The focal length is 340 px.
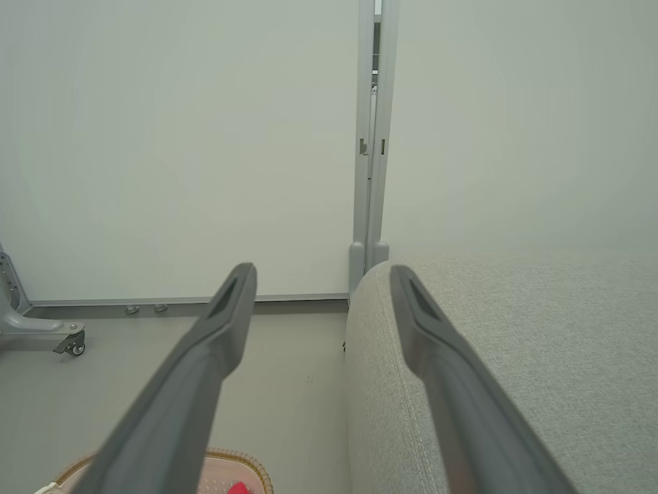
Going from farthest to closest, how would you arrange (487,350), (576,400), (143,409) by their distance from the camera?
1. (487,350)
2. (576,400)
3. (143,409)

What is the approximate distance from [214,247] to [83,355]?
43.7 centimetres

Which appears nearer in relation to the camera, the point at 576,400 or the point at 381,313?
the point at 576,400

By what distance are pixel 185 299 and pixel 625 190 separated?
1202mm

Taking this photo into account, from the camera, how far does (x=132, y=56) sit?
0.685m

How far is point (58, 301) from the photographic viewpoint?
0.906 m

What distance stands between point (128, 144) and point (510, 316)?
83.2 centimetres

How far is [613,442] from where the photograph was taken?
250 mm

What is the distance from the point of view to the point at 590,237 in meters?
0.924

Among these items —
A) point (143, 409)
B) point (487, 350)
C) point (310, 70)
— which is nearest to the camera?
point (143, 409)

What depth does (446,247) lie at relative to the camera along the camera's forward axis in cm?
91.2

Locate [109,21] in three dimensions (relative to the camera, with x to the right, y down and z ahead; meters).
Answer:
(-0.457, -0.471, 0.655)

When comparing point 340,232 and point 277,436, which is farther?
point 340,232

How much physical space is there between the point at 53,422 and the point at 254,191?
65.8 centimetres

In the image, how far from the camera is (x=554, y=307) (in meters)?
0.400

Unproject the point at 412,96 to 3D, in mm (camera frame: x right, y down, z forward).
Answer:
(185, -336, 759)

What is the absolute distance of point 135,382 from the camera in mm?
743

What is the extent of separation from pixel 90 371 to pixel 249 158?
0.647 m

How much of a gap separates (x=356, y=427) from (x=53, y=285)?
0.941 meters

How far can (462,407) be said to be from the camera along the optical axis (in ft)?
0.219

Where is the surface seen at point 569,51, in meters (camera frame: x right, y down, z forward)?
(0.525, -0.427, 0.739)

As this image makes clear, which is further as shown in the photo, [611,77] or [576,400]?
[611,77]

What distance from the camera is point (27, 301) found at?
0.896m
